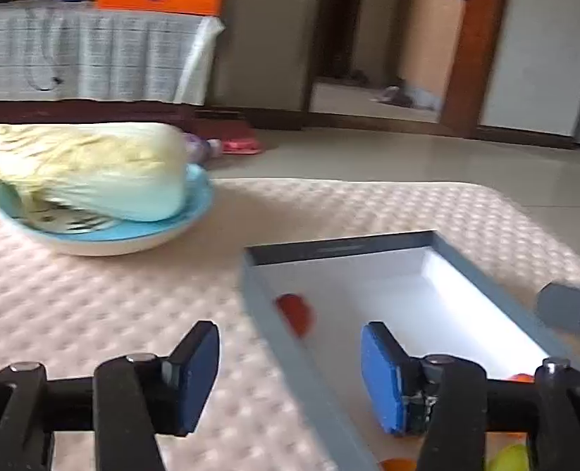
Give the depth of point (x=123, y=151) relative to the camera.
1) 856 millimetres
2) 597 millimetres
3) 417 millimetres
3
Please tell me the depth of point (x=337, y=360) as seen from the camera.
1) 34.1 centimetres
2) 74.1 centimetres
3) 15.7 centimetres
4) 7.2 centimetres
1
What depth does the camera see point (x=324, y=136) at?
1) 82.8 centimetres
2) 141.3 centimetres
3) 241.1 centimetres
3
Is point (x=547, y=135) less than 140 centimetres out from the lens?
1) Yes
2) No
2
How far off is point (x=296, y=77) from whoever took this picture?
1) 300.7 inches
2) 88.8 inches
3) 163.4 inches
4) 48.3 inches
2
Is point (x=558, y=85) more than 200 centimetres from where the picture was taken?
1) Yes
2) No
1
